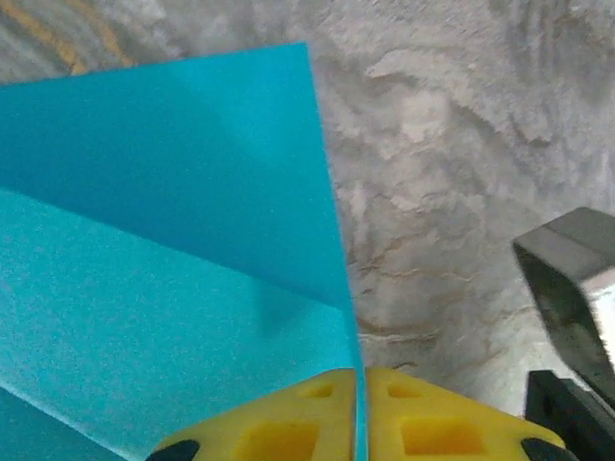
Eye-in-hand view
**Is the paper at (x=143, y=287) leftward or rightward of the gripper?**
left

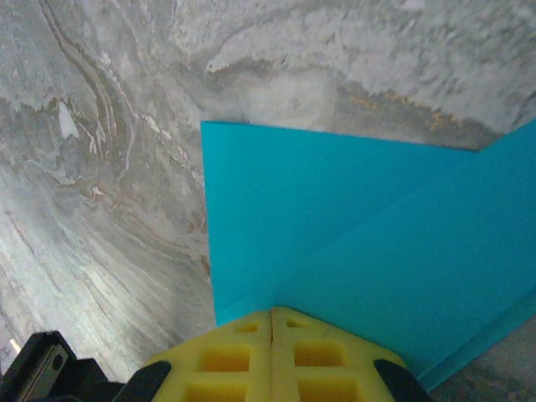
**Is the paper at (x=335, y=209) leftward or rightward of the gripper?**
right

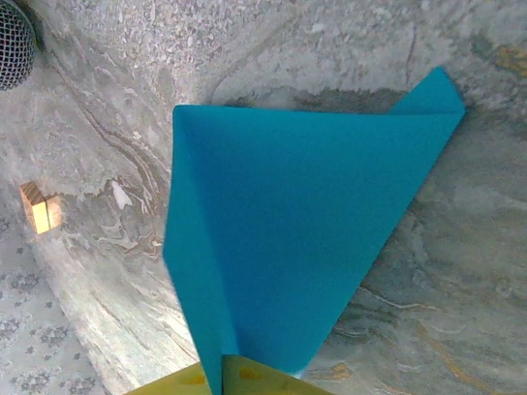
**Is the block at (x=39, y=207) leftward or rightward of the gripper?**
left

